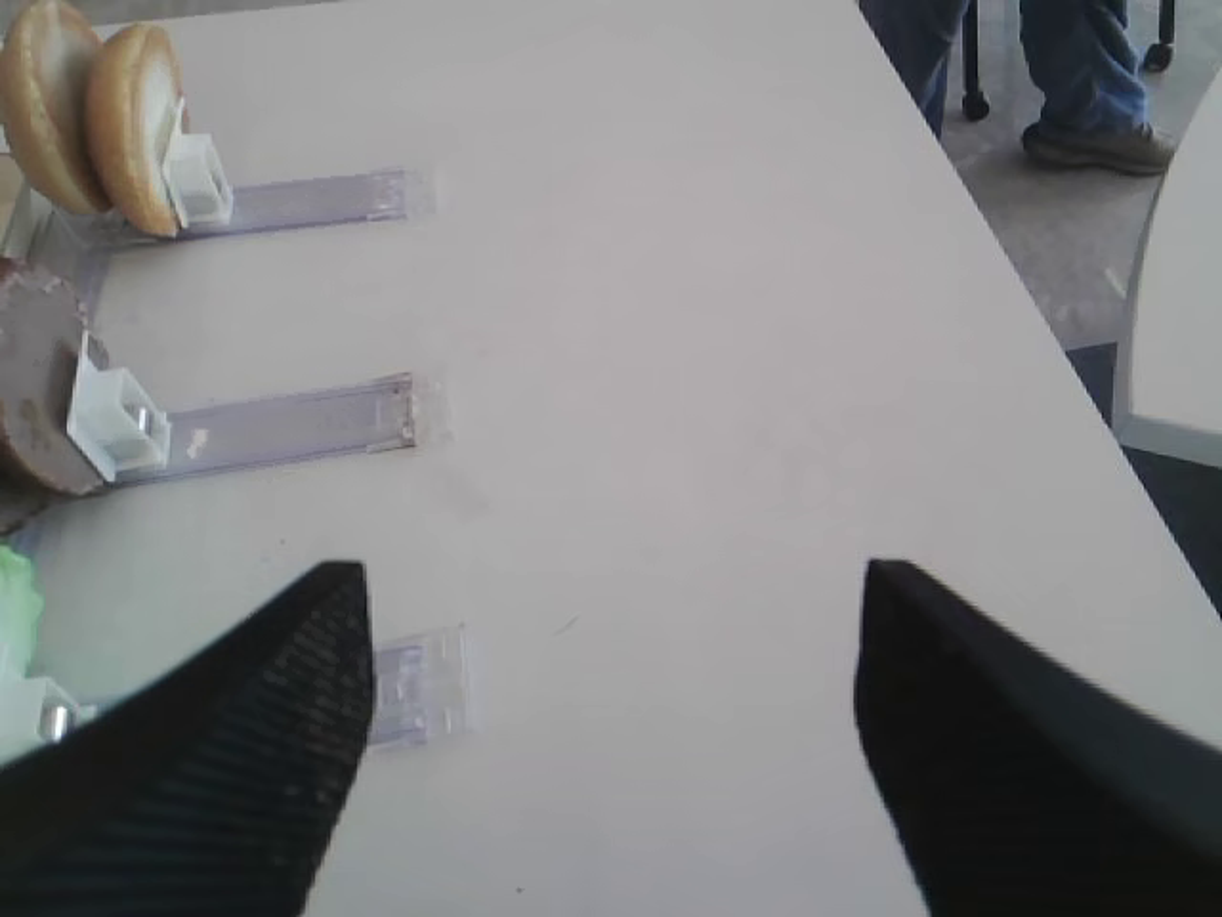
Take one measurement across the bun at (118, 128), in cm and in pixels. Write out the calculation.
Real size ≈ 3.7 cm
Edge pixels: (86, 127), (168, 130)
Apparent size = √((168 − 86)² + (130 − 127)²) = 82 px
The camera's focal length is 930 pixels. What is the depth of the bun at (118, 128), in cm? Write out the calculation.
Distance = focal length × real size ÷ apparent size = 930 × 3.7 ÷ 82 = 42.0 cm
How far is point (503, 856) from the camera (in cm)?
29.8
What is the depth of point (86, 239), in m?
0.474
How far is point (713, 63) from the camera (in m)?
0.569
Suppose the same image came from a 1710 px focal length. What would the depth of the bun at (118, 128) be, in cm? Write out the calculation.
Distance = focal length × real size ÷ apparent size = 1710 × 3.7 ÷ 82 = 77.2 cm
